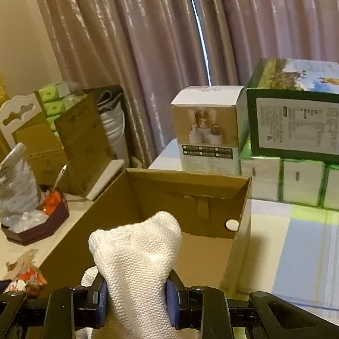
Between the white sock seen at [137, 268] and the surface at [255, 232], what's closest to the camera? It looks like the white sock seen at [137, 268] is nearer.
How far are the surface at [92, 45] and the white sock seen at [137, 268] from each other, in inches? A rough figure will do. Looks like 71 inches.
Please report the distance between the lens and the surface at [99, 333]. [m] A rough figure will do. 0.10 meters from the camera.
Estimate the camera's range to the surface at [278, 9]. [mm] The surface at [278, 9] sits about 1132 millimeters away.
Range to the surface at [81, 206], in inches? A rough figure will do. Its depth is about 44 inches.
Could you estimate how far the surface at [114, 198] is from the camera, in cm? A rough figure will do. Looks like 45 centimeters.
